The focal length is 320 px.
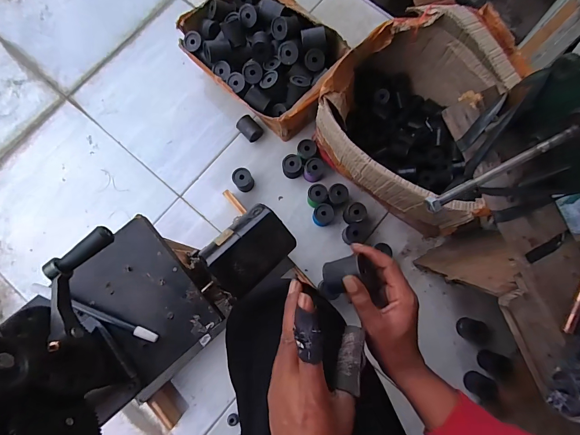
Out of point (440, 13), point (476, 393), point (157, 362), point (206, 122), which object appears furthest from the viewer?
point (206, 122)

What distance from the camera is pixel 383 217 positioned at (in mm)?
731

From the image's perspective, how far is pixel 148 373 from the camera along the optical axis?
31.9 centimetres

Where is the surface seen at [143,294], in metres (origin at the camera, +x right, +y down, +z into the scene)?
(-0.157, 0.082, 0.338)

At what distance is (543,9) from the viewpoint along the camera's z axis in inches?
59.63

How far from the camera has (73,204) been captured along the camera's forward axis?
0.753m

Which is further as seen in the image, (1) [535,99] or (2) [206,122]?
(2) [206,122]

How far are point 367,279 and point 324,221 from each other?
0.299 meters

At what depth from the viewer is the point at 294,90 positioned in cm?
68.3

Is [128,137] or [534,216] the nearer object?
[534,216]

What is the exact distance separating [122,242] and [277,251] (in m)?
0.172

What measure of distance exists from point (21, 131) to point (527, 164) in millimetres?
1040

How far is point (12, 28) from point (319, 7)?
2.675ft

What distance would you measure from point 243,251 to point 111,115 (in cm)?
67.7

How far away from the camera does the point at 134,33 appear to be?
2.757 feet

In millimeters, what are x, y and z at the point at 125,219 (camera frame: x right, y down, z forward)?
(-388, 6, 748)

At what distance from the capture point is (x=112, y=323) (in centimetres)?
33.0

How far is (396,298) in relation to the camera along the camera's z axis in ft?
1.269

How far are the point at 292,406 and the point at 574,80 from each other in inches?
16.01

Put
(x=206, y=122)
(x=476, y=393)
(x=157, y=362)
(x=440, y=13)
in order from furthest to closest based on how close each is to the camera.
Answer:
(x=206, y=122), (x=476, y=393), (x=440, y=13), (x=157, y=362)

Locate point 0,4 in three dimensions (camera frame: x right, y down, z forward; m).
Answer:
(-0.779, -0.574, 0.852)

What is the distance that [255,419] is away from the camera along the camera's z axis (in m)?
0.358
